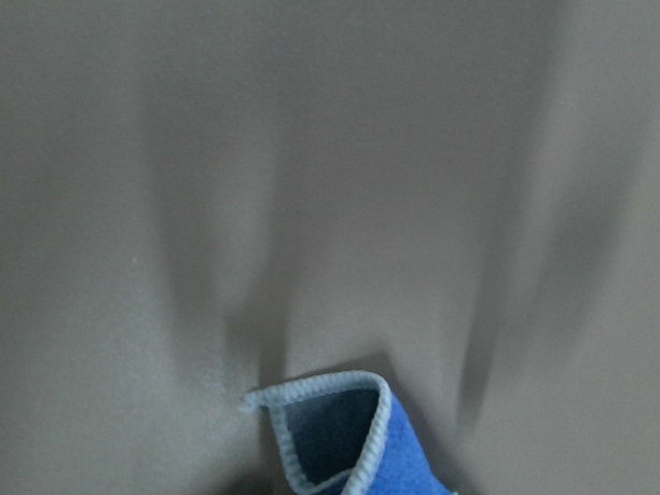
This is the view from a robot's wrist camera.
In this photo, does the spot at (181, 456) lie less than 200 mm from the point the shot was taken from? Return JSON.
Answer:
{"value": true}
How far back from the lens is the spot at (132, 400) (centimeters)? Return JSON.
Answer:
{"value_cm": 16.5}
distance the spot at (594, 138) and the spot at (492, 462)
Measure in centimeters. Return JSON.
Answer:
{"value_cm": 12.1}
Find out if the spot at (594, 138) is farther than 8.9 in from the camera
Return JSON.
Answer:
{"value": false}
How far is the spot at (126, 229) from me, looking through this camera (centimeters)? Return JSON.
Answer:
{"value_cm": 14.9}
